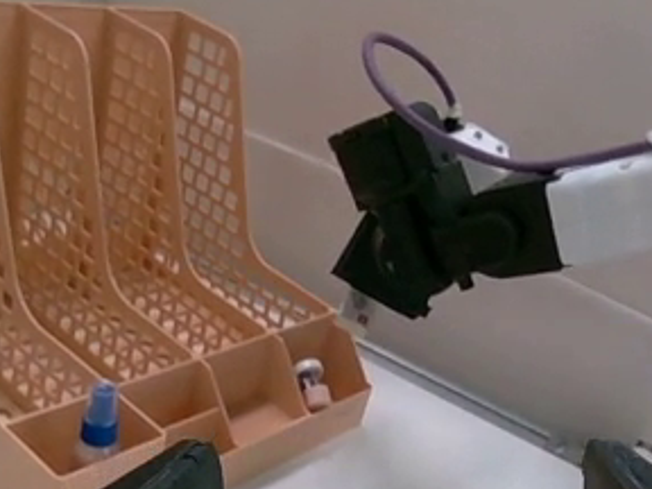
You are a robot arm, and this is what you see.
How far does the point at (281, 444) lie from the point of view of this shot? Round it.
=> approximately 73 centimeters
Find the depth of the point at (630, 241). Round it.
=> approximately 51 centimeters
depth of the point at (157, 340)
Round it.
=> approximately 73 centimeters
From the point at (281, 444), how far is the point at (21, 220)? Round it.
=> approximately 31 centimeters
